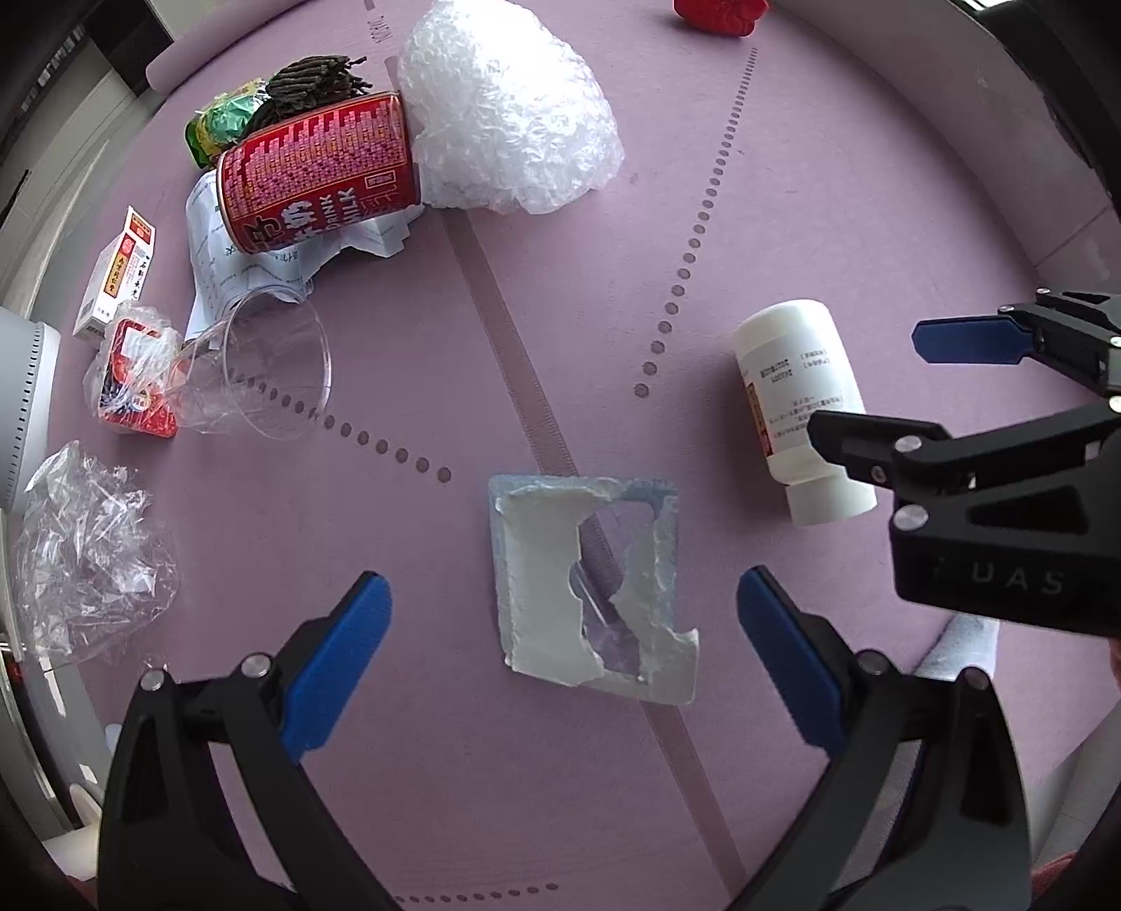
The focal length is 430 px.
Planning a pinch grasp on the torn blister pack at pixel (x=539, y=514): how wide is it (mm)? 66 mm
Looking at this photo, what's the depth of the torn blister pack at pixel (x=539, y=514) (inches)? 6.2 in
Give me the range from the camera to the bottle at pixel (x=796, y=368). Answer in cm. 12.9 cm
